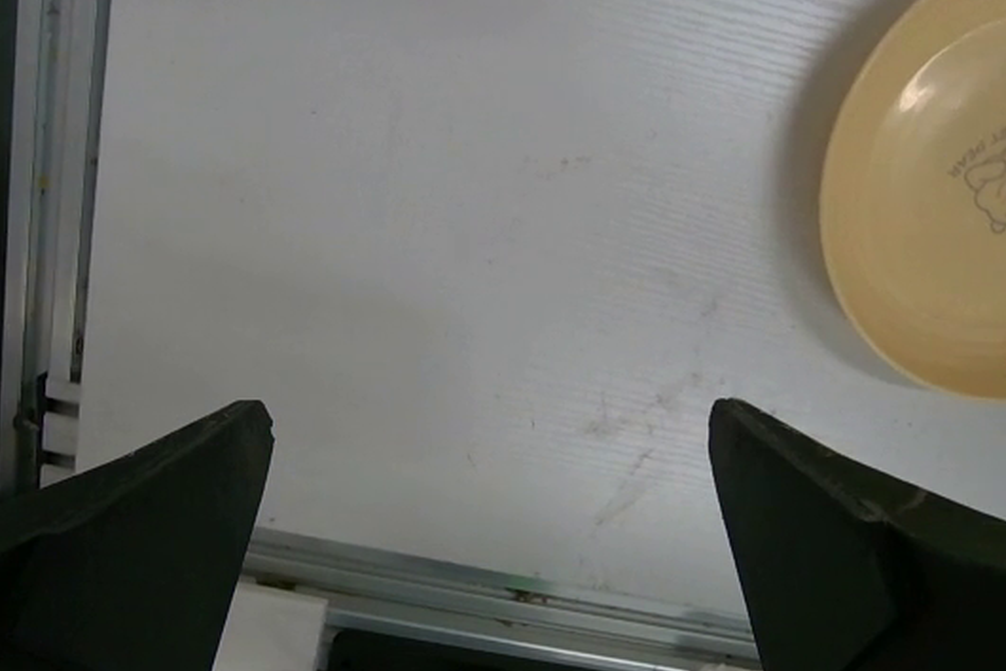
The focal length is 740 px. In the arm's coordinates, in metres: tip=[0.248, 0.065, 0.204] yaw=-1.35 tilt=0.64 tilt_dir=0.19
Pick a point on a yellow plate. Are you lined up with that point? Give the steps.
Yellow plate: at (969, 192)
Spot straight below the gripper: (490, 265)
Offset right in the image ≈ 0.214 m
Offset up in the image ≈ 0.033 m
Image right, in the arm's axes = (cos(yaw), sin(yaw)) = (cos(-1.35), sin(-1.35)) = (0.219, -0.976)
Image up, in the arm's axes = (-sin(yaw), cos(yaw)) = (0.976, 0.219)
Move = offset right × image right + offset up × image up = 0.214 × (0.219, -0.976) + 0.033 × (0.976, 0.219) = (0.079, -0.202) m
Goal = tip + move = (0.248, 0.065) + (0.079, -0.202) = (0.327, -0.137) m
Length of the move = √(0.079² + (-0.202)²) = 0.217 m
Lined up (within 0.02 m)? 0.217 ≥ 0.02, so no
